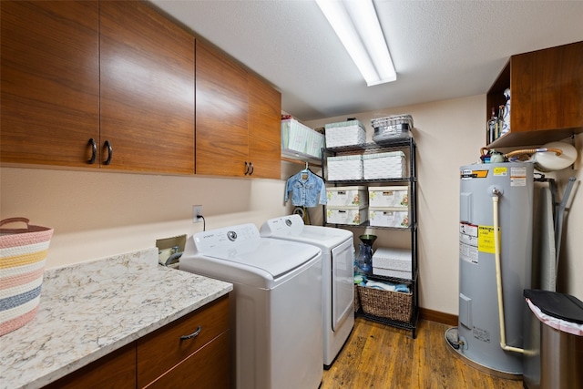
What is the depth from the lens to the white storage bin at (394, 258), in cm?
241.1
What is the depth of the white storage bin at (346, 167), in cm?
260.4
